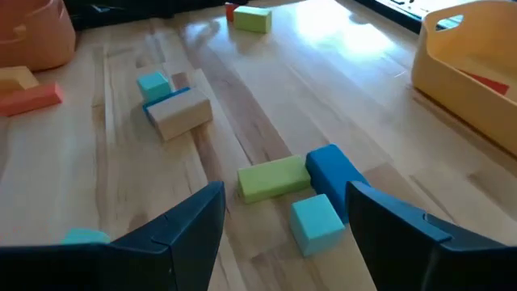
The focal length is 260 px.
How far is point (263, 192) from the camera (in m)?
0.225
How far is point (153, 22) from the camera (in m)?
0.493
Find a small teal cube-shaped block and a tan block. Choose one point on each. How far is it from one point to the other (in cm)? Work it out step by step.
Small teal cube-shaped block: at (317, 225), depth ≈ 18.5 cm
Tan block: at (182, 111), depth ≈ 27.2 cm
Gap in the image plane ≈ 15.2 cm
Depth gap = 27.2 - 18.5 = 8.7 cm
Straight-line distance = √(gap in the image plane² + depth gap²) = √(15.2² + 8.7²) = 17.5 cm
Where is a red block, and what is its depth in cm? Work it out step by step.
Pixel: (40, 96)
Edges: (27, 89), (32, 109)
Size in the image = √((32 - 27)² + (109 - 89)²) = 21 px
True size ≈ 2.6 cm
Depth = focal length · true size / size in the image = 260 · 2.6 / 21 = 32.2 cm
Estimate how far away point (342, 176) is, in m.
0.213
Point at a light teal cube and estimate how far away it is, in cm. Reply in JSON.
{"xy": [79, 235], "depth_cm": 19.6}
